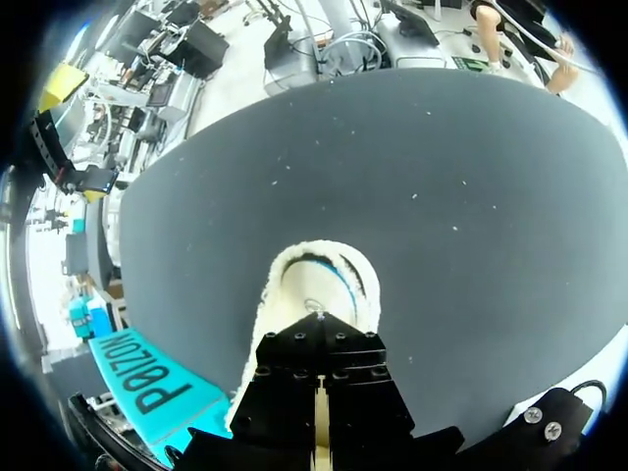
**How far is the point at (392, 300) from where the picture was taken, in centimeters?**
14.9 cm

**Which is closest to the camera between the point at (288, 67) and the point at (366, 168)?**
The point at (366, 168)

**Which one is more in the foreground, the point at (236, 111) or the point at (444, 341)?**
The point at (444, 341)

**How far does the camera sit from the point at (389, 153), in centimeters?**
14.7 cm

